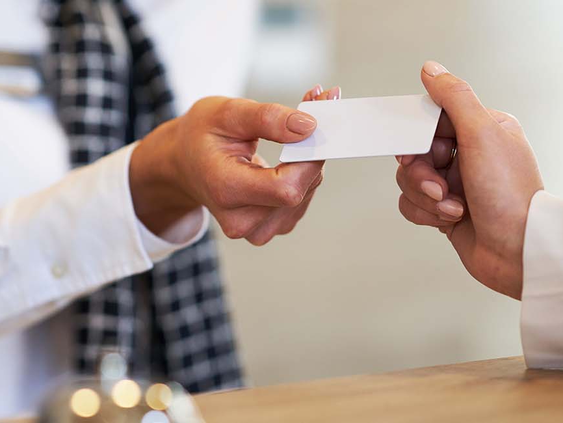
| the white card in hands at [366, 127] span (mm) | 81 |
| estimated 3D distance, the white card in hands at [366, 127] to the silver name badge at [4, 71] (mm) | 485 |
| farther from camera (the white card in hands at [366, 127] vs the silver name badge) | silver name badge |
